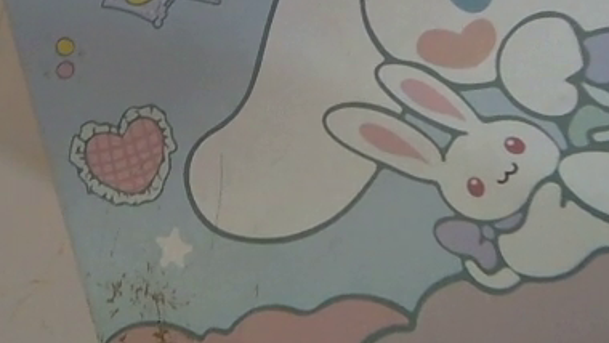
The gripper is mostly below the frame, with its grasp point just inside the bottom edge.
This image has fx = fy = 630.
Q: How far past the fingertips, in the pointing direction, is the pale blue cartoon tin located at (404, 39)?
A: 0.6 cm
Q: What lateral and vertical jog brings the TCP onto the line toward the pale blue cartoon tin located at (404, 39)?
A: Right: 1.9 cm; up: 4.5 cm
